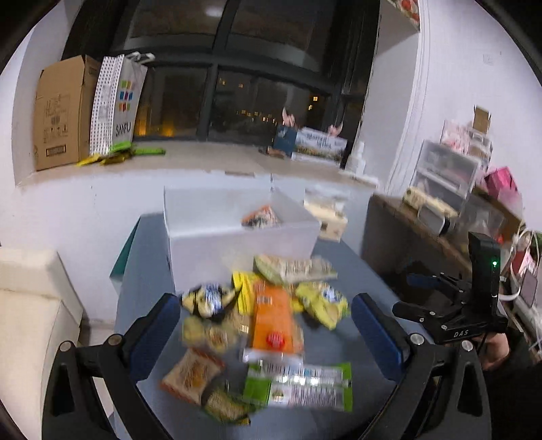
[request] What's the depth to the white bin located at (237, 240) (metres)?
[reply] ~0.327 meters
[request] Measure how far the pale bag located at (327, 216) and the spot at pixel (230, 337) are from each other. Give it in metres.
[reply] ~0.414 meters
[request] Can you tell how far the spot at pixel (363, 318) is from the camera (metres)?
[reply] ~0.091 meters
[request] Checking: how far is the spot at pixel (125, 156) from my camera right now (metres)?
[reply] ~0.521 meters
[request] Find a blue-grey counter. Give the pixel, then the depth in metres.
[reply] (356, 277), 0.469 meters
